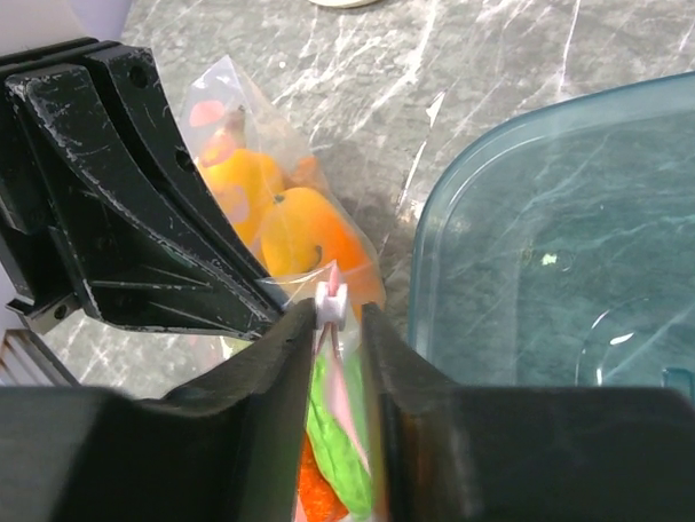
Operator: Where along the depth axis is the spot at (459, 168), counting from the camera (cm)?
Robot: From the viewpoint of this photo, the spot at (459, 168) is 24.3 centimetres away.
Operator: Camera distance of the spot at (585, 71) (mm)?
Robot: In this image, the depth of the spot at (585, 71) is roughly 287 millimetres.
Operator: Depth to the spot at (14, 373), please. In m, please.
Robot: Relative to the camera, the spot at (14, 373) sits at a depth of 0.649 metres.
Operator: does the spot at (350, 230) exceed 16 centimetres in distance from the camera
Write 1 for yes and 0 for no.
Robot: 1
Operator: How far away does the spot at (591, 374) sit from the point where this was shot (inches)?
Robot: The camera is separated from the spot at (591, 374) by 10.4 inches.
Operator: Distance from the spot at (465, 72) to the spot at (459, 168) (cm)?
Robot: In the real scene, the spot at (459, 168) and the spot at (465, 72) are separated by 13.0 centimetres, point to point.
